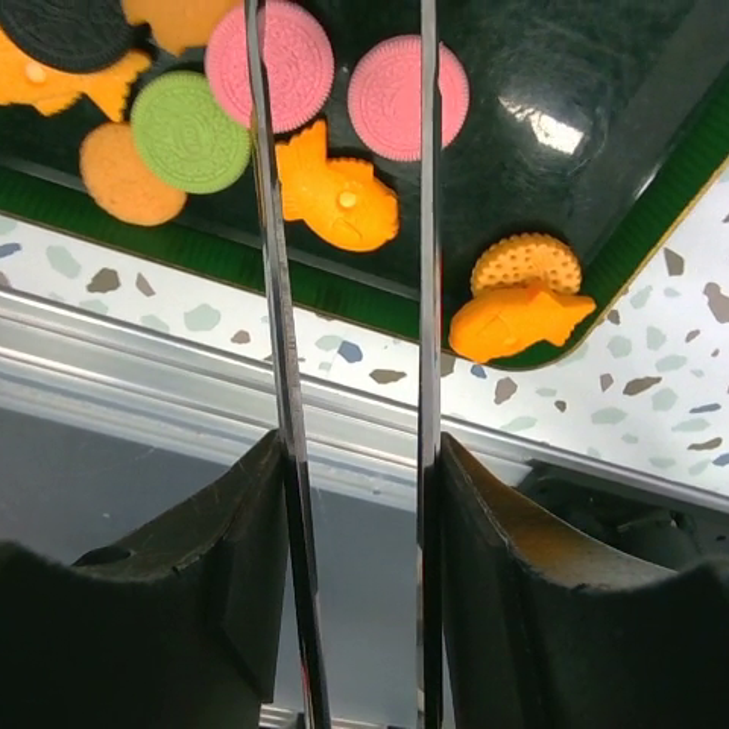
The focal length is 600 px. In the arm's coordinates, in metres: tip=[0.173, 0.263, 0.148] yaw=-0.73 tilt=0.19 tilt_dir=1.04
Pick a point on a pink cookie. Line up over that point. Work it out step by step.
Pink cookie: pixel (299, 61)
Going straight down, the gripper lands at: (375, 226)
Error right in the picture ≈ -0.026 m
Error up in the picture ≈ 0.062 m
Picture right, in the arm's axes = (cos(yaw), sin(yaw)) = (cos(-0.73), sin(-0.73)) = (0.745, -0.667)
Picture up, in the arm's axes = (-sin(yaw), cos(yaw)) = (0.667, 0.745)
Move = error right × picture right + error up × picture up = -0.026 × (0.745, -0.667) + 0.062 × (0.667, 0.745) = (0.022, 0.064) m
New position = tip + move = (0.173, 0.263) + (0.022, 0.064) = (0.195, 0.327) m
Distance to move = √(0.022² + 0.064²) = 0.068 m
Lined up before the move (within 0.02 m)? 0.068 ≥ 0.02, so no
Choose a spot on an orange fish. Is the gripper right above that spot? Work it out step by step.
Orange fish: pixel (336, 196)
Going straight down, the gripper lands at: (375, 226)
Error right in the picture ≈ -0.015 m
Error up in the picture ≈ 0.012 m
Picture right, in the arm's axes = (cos(yaw), sin(yaw)) = (cos(-0.73), sin(-0.73)) = (0.745, -0.667)
Picture up, in the arm's axes = (-sin(yaw), cos(yaw)) = (0.667, 0.745)
Move = error right × picture right + error up × picture up = -0.015 × (0.745, -0.667) + 0.012 × (0.667, 0.745) = (-0.003, 0.019) m
New position = tip + move = (0.173, 0.263) + (-0.003, 0.019) = (0.170, 0.282) m
Distance to move = √((-0.003)² + 0.019²) = 0.019 m
Lined up (within 0.02 m)? 0.019 < 0.02, so yes
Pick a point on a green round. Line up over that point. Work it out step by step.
Green round: pixel (195, 148)
Going straight down, the gripper lands at: (375, 226)
Error right in the picture ≈ -0.068 m
Error up in the picture ≈ 0.031 m
Picture right, in the arm's axes = (cos(yaw), sin(yaw)) = (cos(-0.73), sin(-0.73)) = (0.745, -0.667)
Picture up, in the arm's axes = (-sin(yaw), cos(yaw)) = (0.667, 0.745)
Move = error right × picture right + error up × picture up = -0.068 × (0.745, -0.667) + 0.031 × (0.667, 0.745) = (-0.030, 0.068) m
New position = tip + move = (0.173, 0.263) + (-0.030, 0.068) = (0.143, 0.331) m
Distance to move = √((-0.030)² + 0.068²) = 0.074 m
Lined up before the move (within 0.02 m)? 0.074 ≥ 0.02, so no
